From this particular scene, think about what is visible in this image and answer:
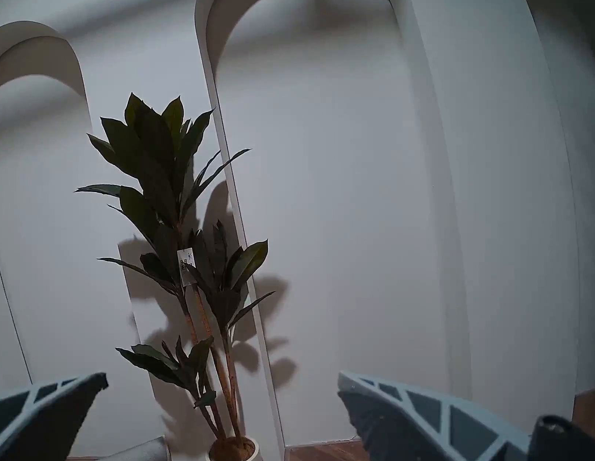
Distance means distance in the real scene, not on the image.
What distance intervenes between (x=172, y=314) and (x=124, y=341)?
16.18 inches

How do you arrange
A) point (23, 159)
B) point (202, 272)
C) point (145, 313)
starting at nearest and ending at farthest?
point (202, 272) → point (145, 313) → point (23, 159)

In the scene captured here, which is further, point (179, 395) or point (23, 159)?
point (23, 159)

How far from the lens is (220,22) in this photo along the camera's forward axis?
151.3 cm

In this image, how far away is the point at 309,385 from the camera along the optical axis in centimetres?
158.4

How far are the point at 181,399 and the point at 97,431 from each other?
670mm

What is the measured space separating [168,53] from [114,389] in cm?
154.8

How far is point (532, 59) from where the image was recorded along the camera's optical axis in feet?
4.434

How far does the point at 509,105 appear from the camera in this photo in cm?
135.7

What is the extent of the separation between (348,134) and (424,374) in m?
1.084

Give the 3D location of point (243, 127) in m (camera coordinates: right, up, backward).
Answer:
(-0.218, 0.442, -1.533)

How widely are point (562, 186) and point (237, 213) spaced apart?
1.254 metres

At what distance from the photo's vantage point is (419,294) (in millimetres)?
1568

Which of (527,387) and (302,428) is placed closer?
(527,387)

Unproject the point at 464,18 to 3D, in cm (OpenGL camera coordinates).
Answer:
(63.3, 78.7, -134.3)

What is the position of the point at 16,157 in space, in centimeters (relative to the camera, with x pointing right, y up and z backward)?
(-133.7, 39.1, -149.8)

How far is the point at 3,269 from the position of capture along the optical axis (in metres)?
1.519

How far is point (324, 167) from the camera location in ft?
5.066

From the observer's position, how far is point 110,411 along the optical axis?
1571 mm

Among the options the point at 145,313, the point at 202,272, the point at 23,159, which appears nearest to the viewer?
the point at 202,272

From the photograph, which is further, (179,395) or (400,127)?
(400,127)

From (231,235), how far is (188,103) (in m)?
0.521

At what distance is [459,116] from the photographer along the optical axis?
1.357m
